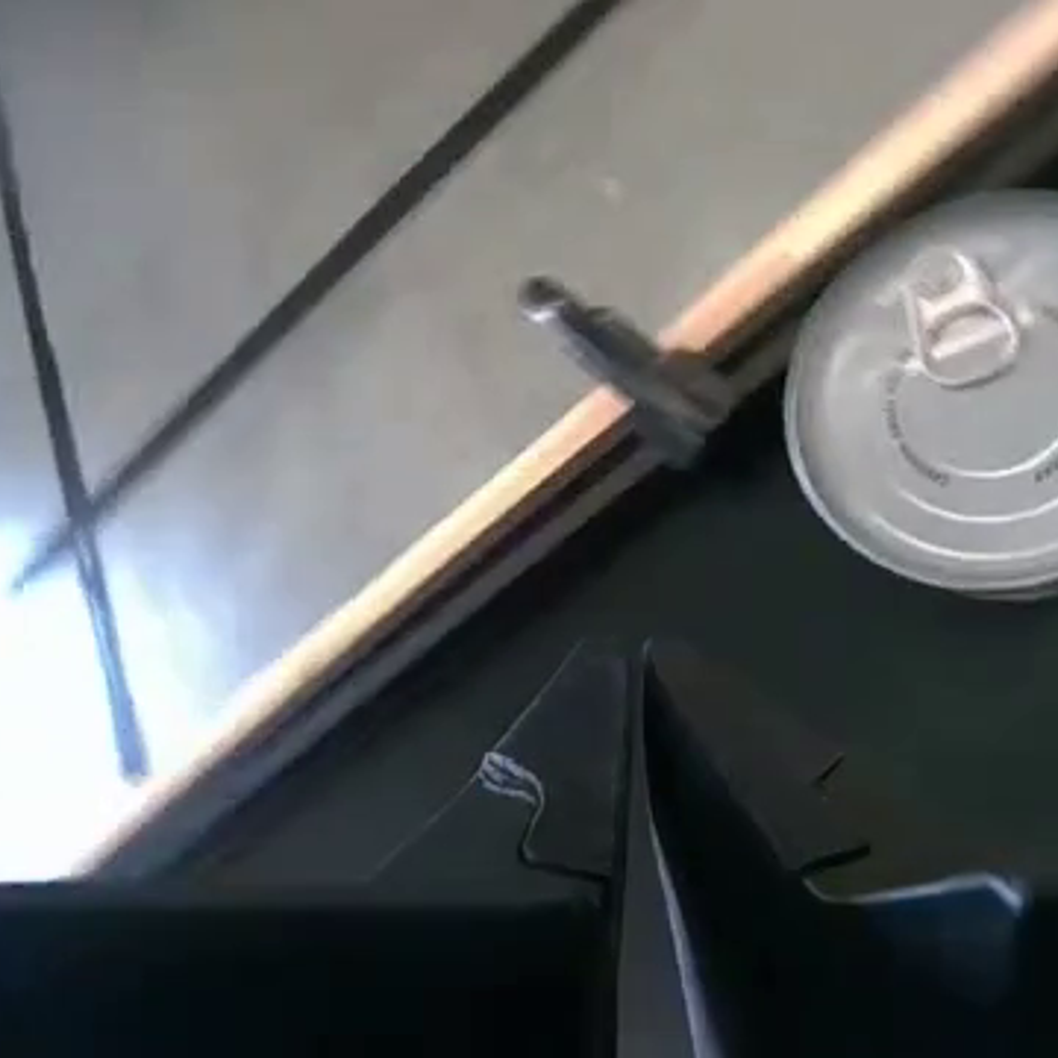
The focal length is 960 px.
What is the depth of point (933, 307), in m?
0.210
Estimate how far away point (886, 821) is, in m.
0.064
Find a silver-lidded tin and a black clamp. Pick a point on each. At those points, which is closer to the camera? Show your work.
Silver-lidded tin: at (1012, 357), depth: about 20.0 cm
Black clamp: at (677, 392), depth: about 25.0 cm
Depths: 20.0 < 25.0
Answer: silver-lidded tin
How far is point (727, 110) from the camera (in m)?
1.299
